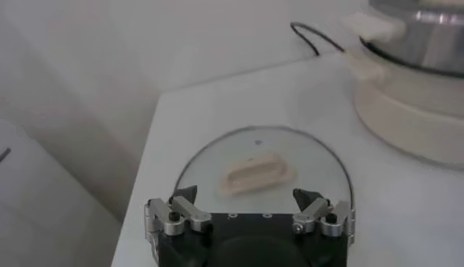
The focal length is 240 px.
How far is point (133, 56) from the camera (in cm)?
59.3
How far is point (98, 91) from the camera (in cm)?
63.5
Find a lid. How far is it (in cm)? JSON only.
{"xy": [268, 160], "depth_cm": 34.9}
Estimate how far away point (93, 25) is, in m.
0.536
